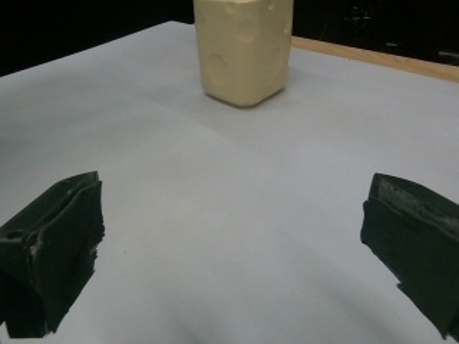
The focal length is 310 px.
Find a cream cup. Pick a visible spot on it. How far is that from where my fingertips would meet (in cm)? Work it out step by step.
Where the fingertips would meet: pixel (224, 195), depth ~ 11.2 cm
Cream cup: pixel (244, 46), depth ~ 29.4 cm
Forward = object depth - fingertip depth = 29.4 - 11.2 = 18.2 cm
Right of the fingertips ~ 3.4 cm
Down from the fingertips ~ -12.8 cm
Straight-line distance = sqrt(forward**2 + right**2 + down**2) = sqrt(18.2**2 + 3.4**2 + (-12.8)**2) = 22.5 cm
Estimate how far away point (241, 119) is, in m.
0.33
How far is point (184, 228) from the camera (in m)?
0.22
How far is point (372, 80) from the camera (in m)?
0.36
